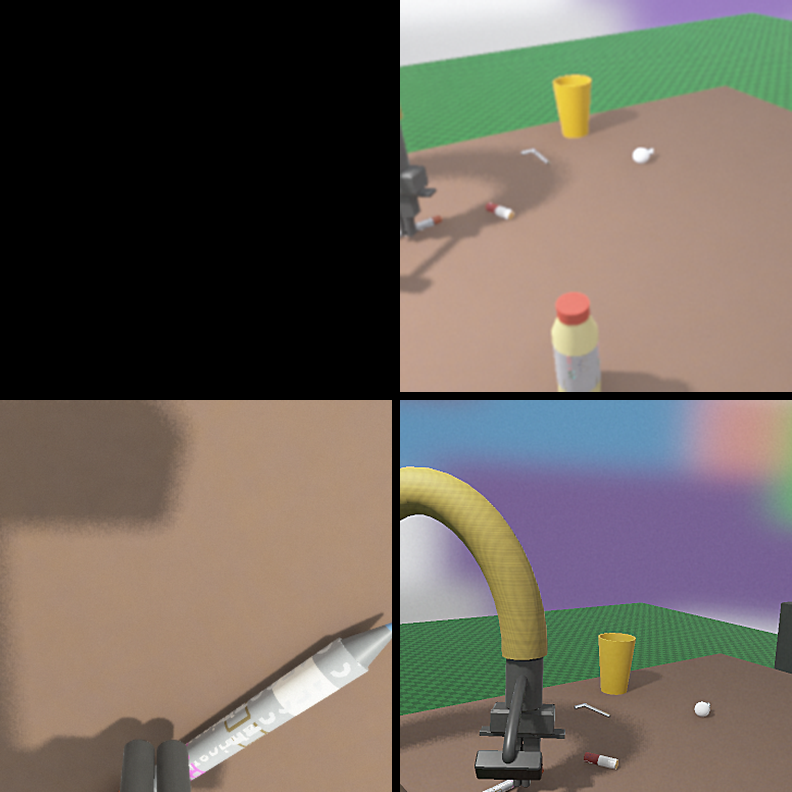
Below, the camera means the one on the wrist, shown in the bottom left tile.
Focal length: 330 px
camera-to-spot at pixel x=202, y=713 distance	12.5 centimetres.
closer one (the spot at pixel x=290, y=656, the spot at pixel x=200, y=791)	The spot at pixel x=290, y=656.
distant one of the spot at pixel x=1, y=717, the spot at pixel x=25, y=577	The spot at pixel x=1, y=717.
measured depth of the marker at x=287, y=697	10.8 centimetres.
